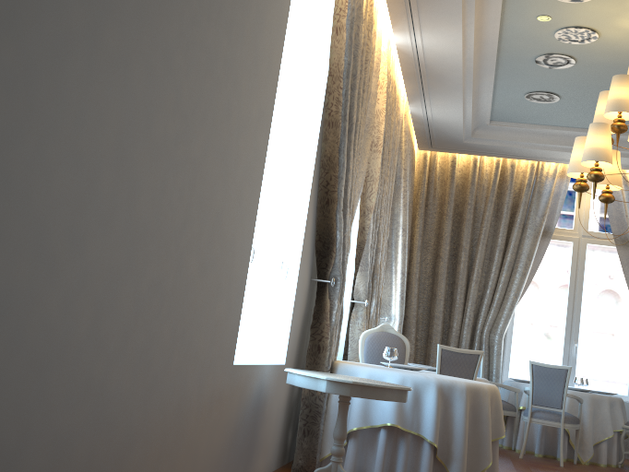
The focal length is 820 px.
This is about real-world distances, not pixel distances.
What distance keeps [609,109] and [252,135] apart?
3.86m

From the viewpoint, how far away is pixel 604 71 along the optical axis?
8959 mm

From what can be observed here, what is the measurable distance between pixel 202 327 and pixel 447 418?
9.03ft

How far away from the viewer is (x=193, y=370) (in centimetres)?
395

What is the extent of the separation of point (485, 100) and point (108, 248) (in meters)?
8.21

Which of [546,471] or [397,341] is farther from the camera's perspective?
[546,471]

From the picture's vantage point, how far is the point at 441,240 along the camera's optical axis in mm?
12222

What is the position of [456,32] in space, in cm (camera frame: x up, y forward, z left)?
(196, 781, -137)

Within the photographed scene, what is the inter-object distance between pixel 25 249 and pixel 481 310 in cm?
1019

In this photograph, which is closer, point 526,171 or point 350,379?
point 350,379

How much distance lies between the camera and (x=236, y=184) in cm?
427

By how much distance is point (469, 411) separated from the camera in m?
6.20

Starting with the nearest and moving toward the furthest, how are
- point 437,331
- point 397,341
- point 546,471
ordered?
point 397,341, point 546,471, point 437,331

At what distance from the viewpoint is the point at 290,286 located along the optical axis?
6.04m

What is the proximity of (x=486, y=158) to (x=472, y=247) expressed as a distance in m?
1.40

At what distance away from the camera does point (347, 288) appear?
8.83m

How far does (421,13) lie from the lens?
7.48 metres

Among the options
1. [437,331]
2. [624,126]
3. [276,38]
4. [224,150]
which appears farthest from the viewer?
[437,331]

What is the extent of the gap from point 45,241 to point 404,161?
8595mm

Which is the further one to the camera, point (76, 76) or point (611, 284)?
point (611, 284)

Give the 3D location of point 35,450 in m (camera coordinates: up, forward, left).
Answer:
(-0.66, 2.55, 0.86)

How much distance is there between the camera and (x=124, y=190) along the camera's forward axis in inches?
116

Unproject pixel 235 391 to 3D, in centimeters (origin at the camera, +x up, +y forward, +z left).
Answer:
(-89, 474, 45)
